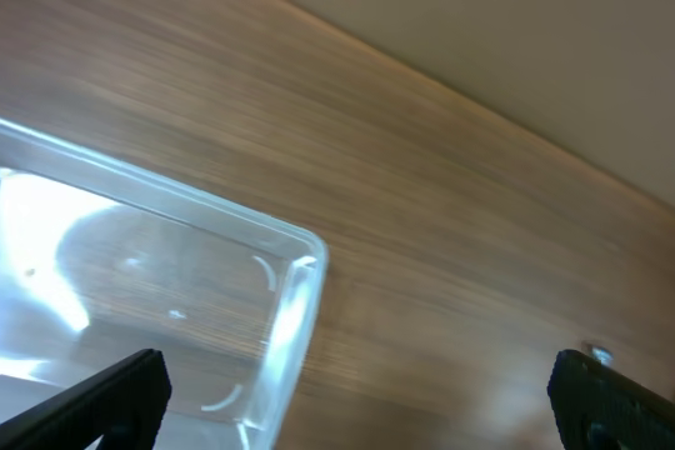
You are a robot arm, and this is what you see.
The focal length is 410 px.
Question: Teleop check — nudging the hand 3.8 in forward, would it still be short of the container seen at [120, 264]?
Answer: yes

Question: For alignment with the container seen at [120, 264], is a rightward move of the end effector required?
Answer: no

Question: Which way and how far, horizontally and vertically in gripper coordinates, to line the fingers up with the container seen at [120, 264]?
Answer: 8.5 in to the left, 4.6 in down

